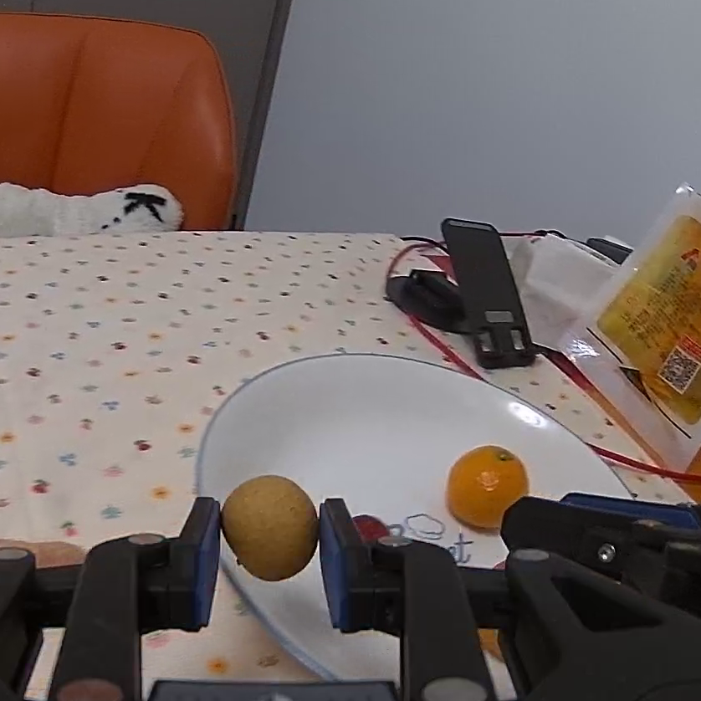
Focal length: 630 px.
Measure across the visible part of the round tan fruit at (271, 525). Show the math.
Actual size ≈ 2.7 cm
Endpoints: (247, 481), (297, 573)
Apparent size = sqrt((297 - 247)^2 + (573 - 481)^2) = 105 px
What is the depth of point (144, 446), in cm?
28.4
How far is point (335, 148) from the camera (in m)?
1.481
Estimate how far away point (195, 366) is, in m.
0.341
